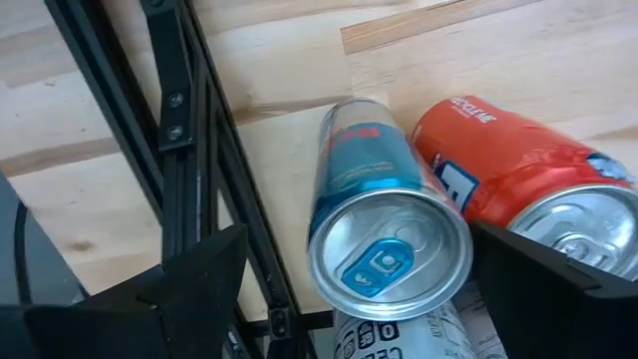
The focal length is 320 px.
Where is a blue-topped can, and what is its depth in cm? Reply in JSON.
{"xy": [391, 242], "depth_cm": 10.5}
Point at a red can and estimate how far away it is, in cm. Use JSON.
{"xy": [532, 182], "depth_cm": 12.2}
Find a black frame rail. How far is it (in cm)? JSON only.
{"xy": [184, 155], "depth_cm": 17.1}
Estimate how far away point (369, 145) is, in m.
0.133
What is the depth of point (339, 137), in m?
0.156
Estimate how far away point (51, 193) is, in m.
0.259
